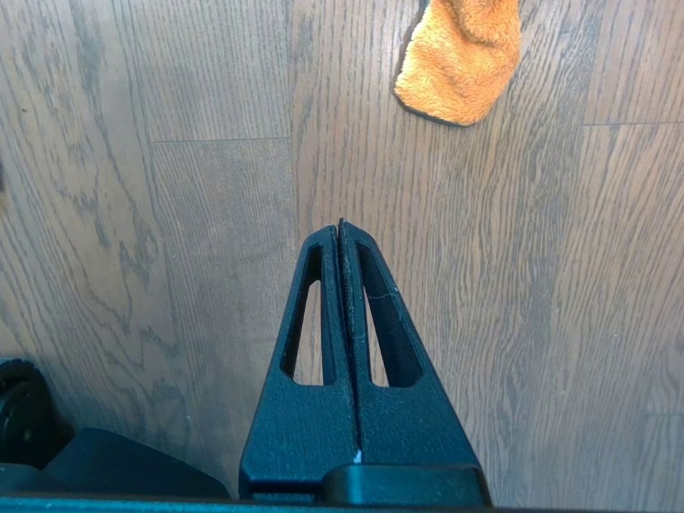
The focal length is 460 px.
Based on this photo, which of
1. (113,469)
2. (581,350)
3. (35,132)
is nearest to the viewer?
(35,132)

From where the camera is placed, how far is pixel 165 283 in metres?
0.44

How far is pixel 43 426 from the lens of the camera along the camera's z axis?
45.6cm

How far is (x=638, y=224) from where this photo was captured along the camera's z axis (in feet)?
1.50

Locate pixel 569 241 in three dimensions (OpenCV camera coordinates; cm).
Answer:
(21.7, -1.4, 45.8)

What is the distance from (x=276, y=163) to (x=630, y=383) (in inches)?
17.79

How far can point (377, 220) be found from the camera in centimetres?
43.3

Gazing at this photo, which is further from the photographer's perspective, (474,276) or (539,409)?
(539,409)

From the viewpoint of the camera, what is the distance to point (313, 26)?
36.9cm

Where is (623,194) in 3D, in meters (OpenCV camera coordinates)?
(0.259, -0.057, 0.445)

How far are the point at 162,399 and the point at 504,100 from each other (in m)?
0.46

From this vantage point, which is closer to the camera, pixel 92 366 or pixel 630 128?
pixel 630 128

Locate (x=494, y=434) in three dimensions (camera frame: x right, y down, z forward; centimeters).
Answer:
(17.3, 20.6, 54.0)

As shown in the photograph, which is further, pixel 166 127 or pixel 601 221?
pixel 601 221

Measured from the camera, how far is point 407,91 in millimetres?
382

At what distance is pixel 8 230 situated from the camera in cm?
40.9

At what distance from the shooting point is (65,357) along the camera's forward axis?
1.513ft

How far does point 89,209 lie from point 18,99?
0.11m

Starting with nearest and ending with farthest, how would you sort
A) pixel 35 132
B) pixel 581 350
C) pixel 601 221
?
pixel 35 132 → pixel 601 221 → pixel 581 350

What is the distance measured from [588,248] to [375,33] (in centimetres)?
28.7

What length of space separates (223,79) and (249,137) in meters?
0.05

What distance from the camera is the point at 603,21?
39.1 cm

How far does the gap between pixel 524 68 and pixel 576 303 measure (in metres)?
0.24
